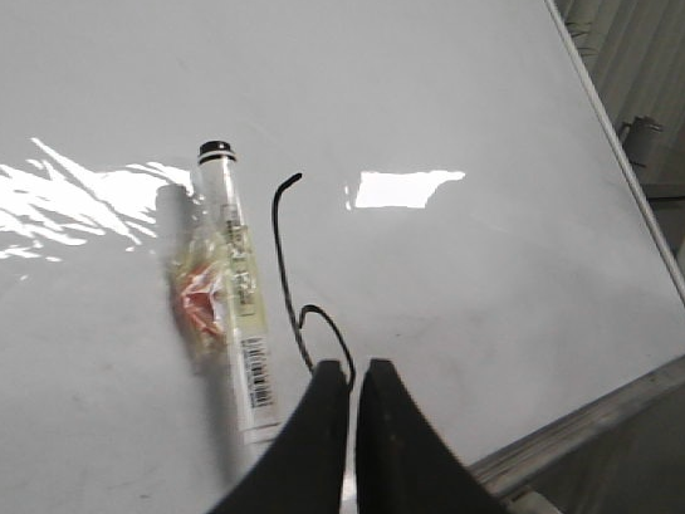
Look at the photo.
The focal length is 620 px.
For my depth test, please say which of the spot at pixel [282, 43] and the spot at pixel [79, 195] is the farther object. The spot at pixel [282, 43].
Guess how far the spot at pixel [546, 147] is from the lens. Round it. Approximately 0.50 meters.
which is nearer, the spot at pixel [103, 388] or the spot at pixel [543, 150] The spot at pixel [103, 388].
what is distance of the spot at pixel [106, 297] to the camera
Round it. Approximately 0.22 meters.
Say how far the spot at pixel [79, 195] is from the spot at pixel [543, 150]. Round it. Approximately 0.37 meters.
Let me know the depth of the spot at pixel [571, 399]. Round it. Approximately 0.39 meters.
